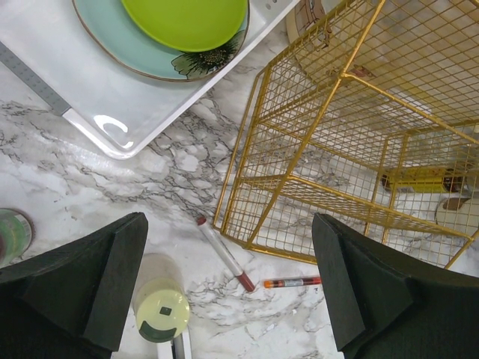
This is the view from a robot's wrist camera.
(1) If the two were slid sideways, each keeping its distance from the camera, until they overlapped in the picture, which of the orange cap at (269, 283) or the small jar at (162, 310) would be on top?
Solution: the small jar
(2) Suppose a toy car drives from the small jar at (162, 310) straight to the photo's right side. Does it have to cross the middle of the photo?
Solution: yes
